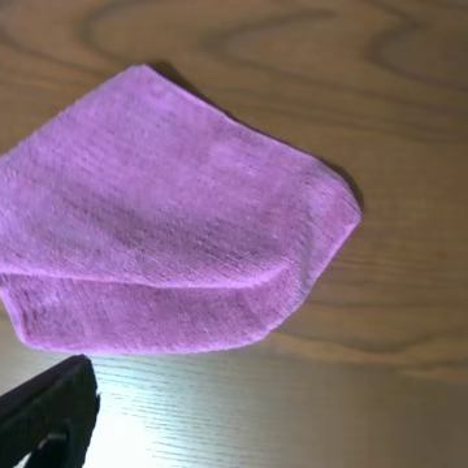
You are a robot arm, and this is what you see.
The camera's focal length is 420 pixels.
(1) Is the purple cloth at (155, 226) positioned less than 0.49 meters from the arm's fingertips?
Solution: yes
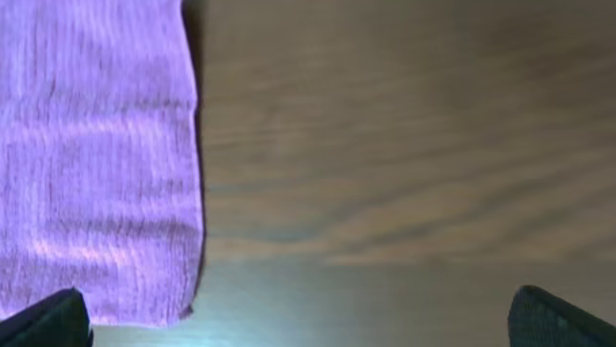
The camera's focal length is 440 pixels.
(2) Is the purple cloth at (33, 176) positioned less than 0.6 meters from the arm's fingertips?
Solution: yes
